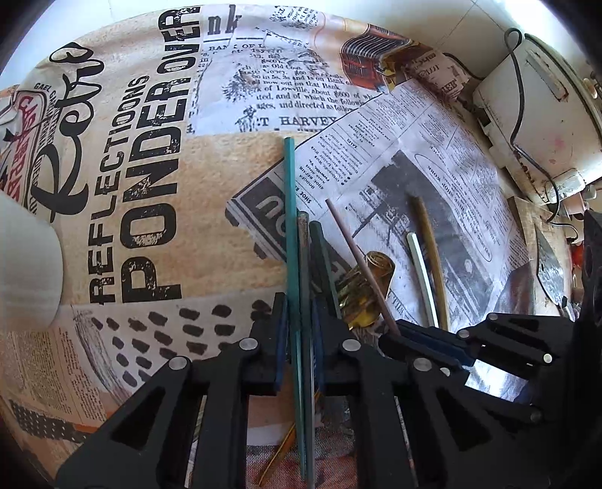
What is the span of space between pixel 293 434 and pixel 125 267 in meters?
0.144

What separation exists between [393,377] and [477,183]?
251 millimetres

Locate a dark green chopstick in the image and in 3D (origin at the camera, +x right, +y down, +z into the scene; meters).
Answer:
(324, 256), at (0.013, 0.008, 0.130)

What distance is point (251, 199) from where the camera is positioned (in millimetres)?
138

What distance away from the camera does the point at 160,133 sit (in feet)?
0.440

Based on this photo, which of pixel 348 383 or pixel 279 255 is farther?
pixel 279 255

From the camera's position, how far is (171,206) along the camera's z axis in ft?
0.410

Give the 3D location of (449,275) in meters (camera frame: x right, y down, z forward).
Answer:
(0.121, 0.027, 0.161)

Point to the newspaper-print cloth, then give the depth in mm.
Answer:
[226,169], 139 mm

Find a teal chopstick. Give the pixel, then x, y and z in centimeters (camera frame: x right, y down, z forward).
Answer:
(291,211), at (-0.6, -1.9, 13.7)

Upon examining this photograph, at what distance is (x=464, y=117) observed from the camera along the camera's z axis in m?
0.247

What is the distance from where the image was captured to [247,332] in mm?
119

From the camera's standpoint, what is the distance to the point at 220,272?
0.123m

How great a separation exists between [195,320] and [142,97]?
7.55 inches

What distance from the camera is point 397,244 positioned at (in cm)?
15.2

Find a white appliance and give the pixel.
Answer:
[534,113]

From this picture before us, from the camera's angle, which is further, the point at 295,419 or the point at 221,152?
the point at 221,152

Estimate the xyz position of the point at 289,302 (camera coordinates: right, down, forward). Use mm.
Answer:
(-6, 32, 120)

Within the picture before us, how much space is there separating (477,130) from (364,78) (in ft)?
0.674

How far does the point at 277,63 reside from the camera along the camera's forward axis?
179 mm

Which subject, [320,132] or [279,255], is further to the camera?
[320,132]
